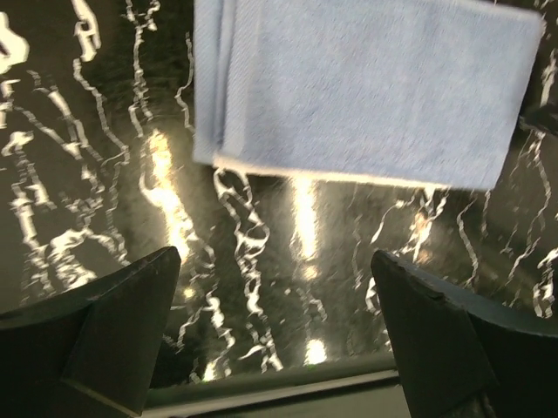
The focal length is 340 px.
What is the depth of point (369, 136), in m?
0.249
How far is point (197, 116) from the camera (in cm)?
23.5
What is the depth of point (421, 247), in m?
0.299
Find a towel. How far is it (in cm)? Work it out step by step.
Pixel: (396, 91)
Endpoints: (195, 80), (522, 97)
Apparent size = √((522 − 195)² + (97 − 80)²) = 327 px
Actual size ≈ 24.4 cm
Depth = focal length × actual size ÷ apparent size = 340 × 24.4 ÷ 327 = 25.4 cm
